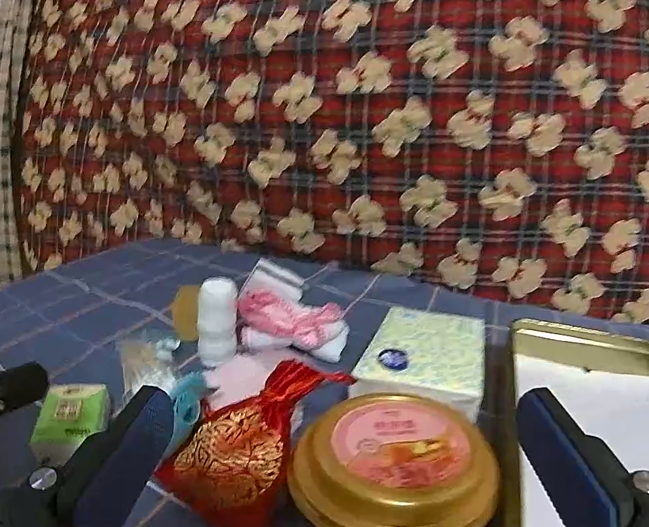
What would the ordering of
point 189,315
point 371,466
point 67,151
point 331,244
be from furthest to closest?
point 67,151, point 331,244, point 189,315, point 371,466

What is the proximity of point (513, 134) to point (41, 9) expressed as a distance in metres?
1.126

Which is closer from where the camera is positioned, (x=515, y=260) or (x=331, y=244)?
(x=515, y=260)

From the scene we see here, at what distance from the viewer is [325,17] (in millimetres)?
526

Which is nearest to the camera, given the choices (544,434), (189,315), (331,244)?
(544,434)

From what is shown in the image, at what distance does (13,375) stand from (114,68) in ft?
2.403

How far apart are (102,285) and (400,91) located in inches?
18.88

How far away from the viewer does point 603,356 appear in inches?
13.70

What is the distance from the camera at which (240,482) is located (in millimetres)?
196

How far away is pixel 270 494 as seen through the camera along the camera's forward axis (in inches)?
7.75

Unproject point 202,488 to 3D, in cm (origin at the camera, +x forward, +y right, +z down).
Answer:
(19.5, -6.8, 12.1)

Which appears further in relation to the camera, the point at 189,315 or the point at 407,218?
the point at 407,218

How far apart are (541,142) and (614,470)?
514mm

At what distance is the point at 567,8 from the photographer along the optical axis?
1.305 ft

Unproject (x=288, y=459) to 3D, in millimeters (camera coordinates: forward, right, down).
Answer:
(212, -21, 108)

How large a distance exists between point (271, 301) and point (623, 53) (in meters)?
0.552

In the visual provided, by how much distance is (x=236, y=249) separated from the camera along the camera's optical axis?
715 mm

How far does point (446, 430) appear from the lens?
0.706 ft

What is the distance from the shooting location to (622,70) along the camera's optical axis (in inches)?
16.02

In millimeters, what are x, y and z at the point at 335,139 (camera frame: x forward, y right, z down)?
(569, 14, -175)

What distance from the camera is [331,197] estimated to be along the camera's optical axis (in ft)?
1.975

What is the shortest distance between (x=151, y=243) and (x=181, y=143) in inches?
7.54

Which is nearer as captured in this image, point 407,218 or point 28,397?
point 28,397
